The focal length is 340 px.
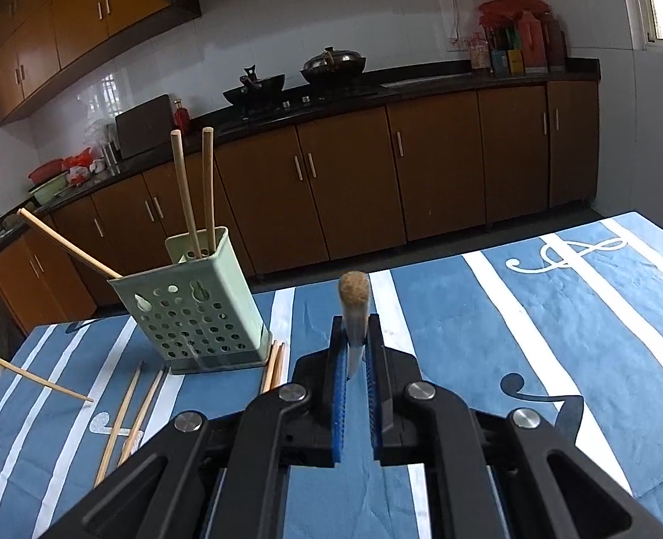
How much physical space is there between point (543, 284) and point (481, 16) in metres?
1.95

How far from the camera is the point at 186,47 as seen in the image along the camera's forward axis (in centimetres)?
152.7

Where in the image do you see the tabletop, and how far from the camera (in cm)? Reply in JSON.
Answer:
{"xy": [604, 324], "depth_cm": 27.0}

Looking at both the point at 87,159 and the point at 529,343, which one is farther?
the point at 87,159

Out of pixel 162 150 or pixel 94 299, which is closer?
pixel 162 150

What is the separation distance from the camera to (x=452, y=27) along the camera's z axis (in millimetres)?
1484

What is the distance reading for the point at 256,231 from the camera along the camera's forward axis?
154.0 centimetres

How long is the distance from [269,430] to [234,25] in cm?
205.4

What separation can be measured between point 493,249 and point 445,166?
1.08 metres

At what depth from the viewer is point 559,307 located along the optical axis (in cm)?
31.1

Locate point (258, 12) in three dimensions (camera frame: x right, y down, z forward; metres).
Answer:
(-0.441, -1.405, 1.449)

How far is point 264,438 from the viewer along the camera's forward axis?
0.218 ft

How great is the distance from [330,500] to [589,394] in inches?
9.12

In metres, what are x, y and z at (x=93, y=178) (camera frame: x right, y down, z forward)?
(-1.434, -0.498, 1.598)

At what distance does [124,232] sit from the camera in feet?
4.95

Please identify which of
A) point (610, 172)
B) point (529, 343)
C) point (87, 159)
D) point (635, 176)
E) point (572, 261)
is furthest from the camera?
point (87, 159)

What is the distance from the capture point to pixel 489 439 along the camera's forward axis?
0.223ft

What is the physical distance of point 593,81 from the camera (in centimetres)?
111.2
